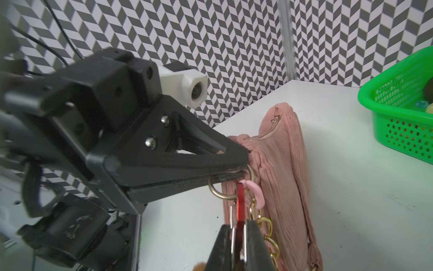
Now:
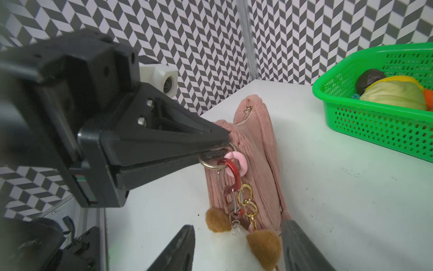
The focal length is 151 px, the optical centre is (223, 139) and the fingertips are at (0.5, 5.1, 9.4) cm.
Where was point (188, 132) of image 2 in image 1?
[201, 151]
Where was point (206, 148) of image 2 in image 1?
[219, 172]
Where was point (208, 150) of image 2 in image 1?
[222, 173]
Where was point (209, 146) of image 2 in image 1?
[222, 169]
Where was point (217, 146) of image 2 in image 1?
[231, 170]
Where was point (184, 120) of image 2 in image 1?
[201, 135]
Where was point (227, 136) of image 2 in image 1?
[247, 156]
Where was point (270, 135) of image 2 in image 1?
[300, 149]
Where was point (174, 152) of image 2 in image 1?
[182, 175]
